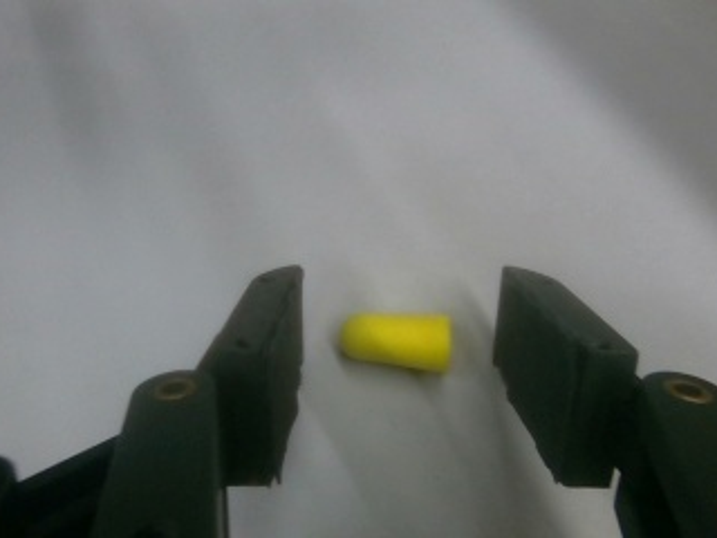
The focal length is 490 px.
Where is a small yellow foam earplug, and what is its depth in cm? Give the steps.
Location: (397, 341)
Opposite edges: (337, 340), (451, 344)
Apparent size = sqrt((451 - 337)**2 + (344 - 340)**2) = 114 px
Physical size ~ 2.5 cm
Distance = focal length * physical size / apparent size = 490 * 2.5 / 114 = 10.7 cm
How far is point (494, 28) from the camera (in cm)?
15.6
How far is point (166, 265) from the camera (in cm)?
12.7
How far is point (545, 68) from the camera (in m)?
0.15
